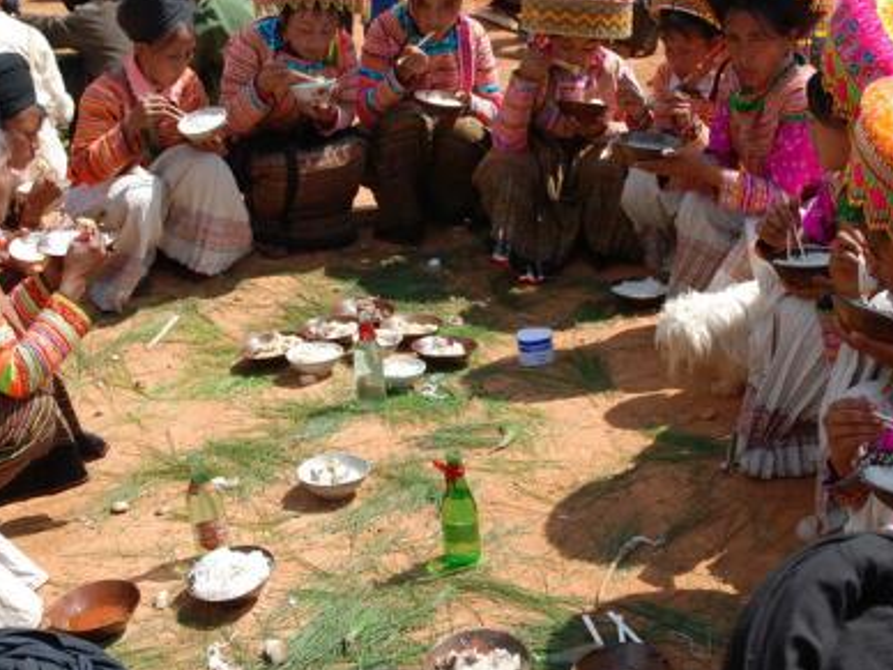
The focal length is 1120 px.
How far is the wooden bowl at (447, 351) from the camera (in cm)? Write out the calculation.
Endpoints: (410, 345), (472, 354)
Actual span: about 32.8 cm
Span in the image = sqrt((472 - 410)^2 + (354 - 345)^2) = 63 px
Distance from the camera = focal length * actual span / span in the image = 1120 * 32.8 / 63 = 583.1 cm
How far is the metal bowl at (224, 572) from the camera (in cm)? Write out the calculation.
Endpoints: (185, 578), (272, 572)
Actual span: about 31.8 cm
Span in the image = sqrt((272 - 185)^2 + (578 - 572)^2) = 87 px
Distance from the camera = focal length * actual span / span in the image = 1120 * 31.8 / 87 = 409.4 cm
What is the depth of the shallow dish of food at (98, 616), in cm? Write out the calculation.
Endpoints: (46, 611), (135, 611)
Actual span: about 31.5 cm
Span in the image = 135 - 46 = 89 px
Distance from the camera = focal length * actual span / span in the image = 1120 * 31.5 / 89 = 396.4 cm
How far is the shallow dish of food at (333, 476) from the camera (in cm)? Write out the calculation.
Endpoints: (295, 474), (369, 474)
Actual span: about 31.4 cm
Span in the image = 369 - 295 = 74 px
Distance from the camera = focal length * actual span / span in the image = 1120 * 31.4 / 74 = 475.2 cm
